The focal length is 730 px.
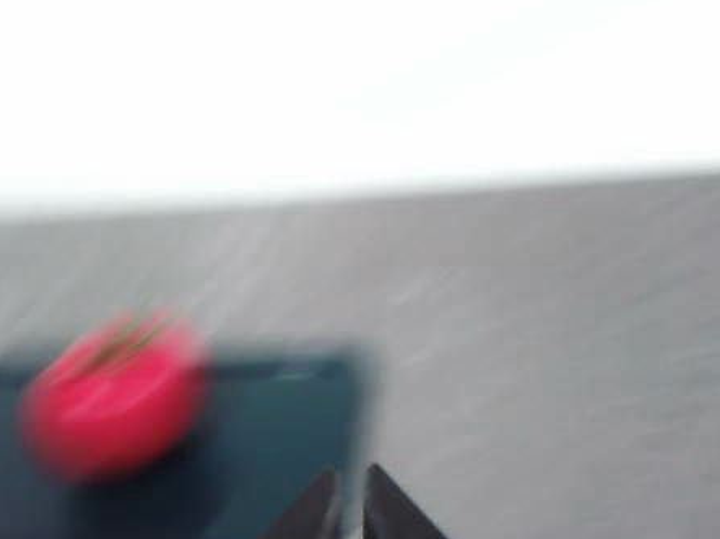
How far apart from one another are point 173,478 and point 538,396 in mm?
213

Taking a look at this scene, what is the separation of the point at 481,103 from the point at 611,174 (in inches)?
5.51

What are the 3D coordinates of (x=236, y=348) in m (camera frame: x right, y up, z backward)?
(-0.086, -0.055, -0.505)

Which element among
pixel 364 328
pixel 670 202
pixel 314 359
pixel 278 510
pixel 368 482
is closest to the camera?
pixel 368 482

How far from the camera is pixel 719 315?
0.487 meters

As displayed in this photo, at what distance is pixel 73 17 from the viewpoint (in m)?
0.657

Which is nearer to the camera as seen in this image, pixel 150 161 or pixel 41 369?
pixel 41 369

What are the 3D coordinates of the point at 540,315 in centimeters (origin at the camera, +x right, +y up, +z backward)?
(12.4, -3.2, -50.7)

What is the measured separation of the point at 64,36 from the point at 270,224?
0.245 metres

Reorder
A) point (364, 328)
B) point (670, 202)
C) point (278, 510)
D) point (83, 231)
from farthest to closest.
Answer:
point (83, 231), point (670, 202), point (364, 328), point (278, 510)

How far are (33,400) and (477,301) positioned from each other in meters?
0.309

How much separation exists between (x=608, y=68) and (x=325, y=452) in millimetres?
436

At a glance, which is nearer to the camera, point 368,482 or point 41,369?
point 368,482

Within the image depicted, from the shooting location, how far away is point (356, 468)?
38.4 cm

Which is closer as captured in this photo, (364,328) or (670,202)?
(364,328)

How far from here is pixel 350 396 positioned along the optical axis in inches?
17.21

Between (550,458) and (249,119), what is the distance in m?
0.442

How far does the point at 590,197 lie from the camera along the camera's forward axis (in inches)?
26.41

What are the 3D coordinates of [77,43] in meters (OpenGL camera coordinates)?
(-0.253, 0.202, -0.669)

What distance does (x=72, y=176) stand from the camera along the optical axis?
0.737 m

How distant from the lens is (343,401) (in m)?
0.433

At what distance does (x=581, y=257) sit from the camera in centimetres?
57.6

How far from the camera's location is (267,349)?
1.637 feet
